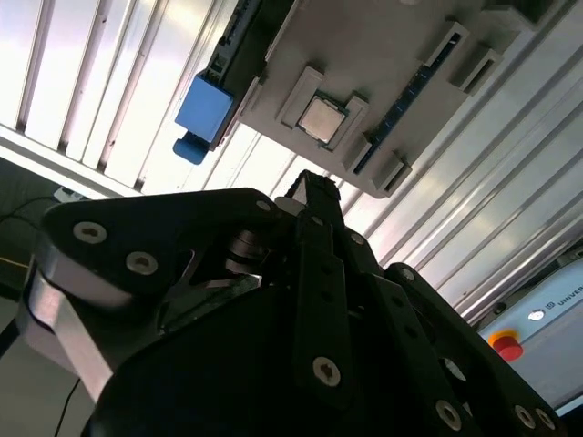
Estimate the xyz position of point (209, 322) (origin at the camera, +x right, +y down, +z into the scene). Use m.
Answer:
(-0.017, 0.022, 0.074)

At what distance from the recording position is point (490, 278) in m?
0.431

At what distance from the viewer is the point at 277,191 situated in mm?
379

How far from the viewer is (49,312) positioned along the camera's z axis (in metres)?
0.079

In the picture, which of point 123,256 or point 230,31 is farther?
point 230,31

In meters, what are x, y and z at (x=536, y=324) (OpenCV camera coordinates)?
(0.286, 0.126, 0.414)

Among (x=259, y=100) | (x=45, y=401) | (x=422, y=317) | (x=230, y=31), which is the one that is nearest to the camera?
(x=422, y=317)

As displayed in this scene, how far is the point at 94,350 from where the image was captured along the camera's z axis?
70 mm

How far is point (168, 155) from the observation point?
36.0cm

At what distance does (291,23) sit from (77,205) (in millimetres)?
262

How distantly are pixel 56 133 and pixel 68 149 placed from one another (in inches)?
0.71

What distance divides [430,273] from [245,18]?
0.364m

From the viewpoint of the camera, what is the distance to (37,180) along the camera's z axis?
1.288m

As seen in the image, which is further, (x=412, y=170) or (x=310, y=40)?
(x=412, y=170)

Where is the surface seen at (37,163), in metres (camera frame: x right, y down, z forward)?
(-0.258, -0.053, 0.364)

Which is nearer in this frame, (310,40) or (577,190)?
(310,40)

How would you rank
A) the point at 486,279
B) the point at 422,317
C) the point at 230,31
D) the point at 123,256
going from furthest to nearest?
1. the point at 486,279
2. the point at 230,31
3. the point at 422,317
4. the point at 123,256

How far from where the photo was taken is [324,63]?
0.304 metres

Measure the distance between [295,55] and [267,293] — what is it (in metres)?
0.262

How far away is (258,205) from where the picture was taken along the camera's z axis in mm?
117

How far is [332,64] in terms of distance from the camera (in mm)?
304

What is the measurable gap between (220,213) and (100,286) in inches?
1.62

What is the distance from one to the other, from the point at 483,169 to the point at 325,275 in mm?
329
